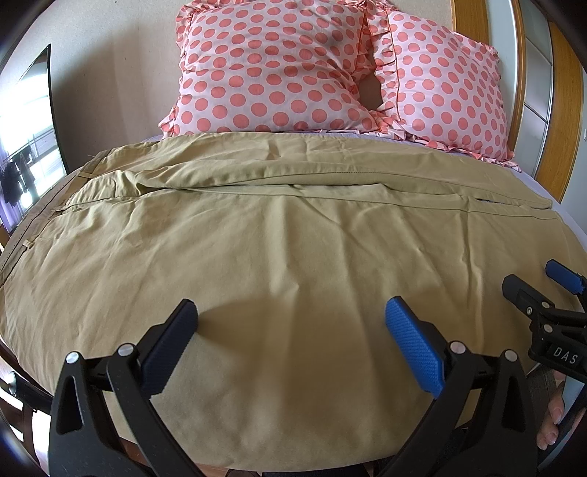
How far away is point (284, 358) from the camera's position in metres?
0.10

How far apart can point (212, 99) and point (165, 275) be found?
0.37 meters

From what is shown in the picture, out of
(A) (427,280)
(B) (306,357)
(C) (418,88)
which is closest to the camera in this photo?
(B) (306,357)

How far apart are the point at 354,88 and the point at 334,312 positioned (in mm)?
549

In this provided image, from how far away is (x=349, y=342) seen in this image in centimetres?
10.2

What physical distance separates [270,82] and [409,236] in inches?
15.02

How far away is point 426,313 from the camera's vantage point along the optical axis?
10.9 cm

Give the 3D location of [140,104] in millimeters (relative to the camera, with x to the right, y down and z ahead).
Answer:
(-466, -418, 479)

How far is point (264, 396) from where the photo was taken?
81 millimetres

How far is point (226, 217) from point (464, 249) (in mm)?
203

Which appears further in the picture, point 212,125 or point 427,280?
point 212,125

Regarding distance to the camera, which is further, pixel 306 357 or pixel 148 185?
pixel 148 185

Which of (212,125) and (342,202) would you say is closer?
(342,202)

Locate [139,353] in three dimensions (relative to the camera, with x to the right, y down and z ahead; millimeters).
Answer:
(-56, 42, 61)

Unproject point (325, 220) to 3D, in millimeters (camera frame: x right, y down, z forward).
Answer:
(26, -16, 176)

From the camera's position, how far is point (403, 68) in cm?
35.9

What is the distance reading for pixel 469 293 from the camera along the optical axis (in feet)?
0.38

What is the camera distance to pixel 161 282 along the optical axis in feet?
0.42

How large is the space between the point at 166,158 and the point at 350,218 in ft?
0.92

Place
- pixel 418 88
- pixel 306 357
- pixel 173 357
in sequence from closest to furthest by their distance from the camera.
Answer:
pixel 173 357 → pixel 306 357 → pixel 418 88

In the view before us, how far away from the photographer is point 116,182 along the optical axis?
214 millimetres

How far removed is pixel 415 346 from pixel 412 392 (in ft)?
0.10

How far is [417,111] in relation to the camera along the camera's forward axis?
1.213 feet
